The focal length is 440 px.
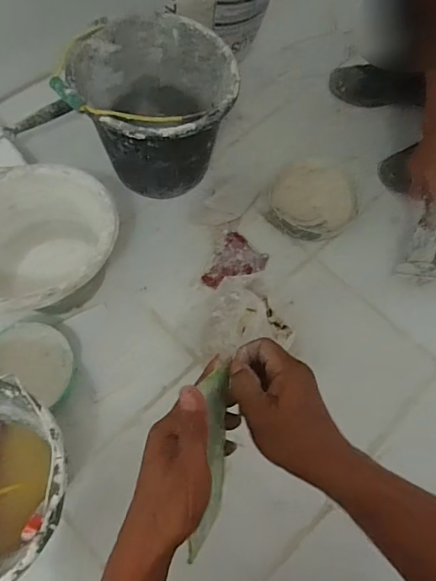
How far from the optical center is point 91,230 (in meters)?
0.810

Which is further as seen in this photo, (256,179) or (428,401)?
(256,179)

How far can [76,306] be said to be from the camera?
79.6 centimetres

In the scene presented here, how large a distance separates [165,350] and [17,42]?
76.2cm

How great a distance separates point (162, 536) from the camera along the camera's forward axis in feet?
1.052

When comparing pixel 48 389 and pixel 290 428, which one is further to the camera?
pixel 48 389

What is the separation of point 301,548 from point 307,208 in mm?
617

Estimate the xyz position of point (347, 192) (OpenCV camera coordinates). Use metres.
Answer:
(0.260, -0.196, 0.885)

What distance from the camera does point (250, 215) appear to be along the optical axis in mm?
909

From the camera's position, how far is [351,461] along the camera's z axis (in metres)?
0.361

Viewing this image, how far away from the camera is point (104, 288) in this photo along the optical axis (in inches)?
32.55

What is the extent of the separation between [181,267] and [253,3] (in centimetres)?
56.0

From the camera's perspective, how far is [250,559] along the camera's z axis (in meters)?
0.669

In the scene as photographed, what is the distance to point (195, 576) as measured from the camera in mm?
651

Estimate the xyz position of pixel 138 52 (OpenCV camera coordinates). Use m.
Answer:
(-0.151, -0.450, 0.834)

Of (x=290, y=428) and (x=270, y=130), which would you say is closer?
(x=290, y=428)

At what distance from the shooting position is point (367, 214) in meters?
0.939

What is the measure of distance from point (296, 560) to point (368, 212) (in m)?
0.665

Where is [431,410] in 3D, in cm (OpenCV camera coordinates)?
(37.2, 20.9, 76.9)

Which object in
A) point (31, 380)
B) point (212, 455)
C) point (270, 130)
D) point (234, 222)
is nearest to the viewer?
point (212, 455)

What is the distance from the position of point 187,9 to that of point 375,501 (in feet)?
3.043

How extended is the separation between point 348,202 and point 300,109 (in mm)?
325

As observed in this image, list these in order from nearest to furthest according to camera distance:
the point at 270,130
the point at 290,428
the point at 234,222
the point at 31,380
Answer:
1. the point at 290,428
2. the point at 31,380
3. the point at 234,222
4. the point at 270,130
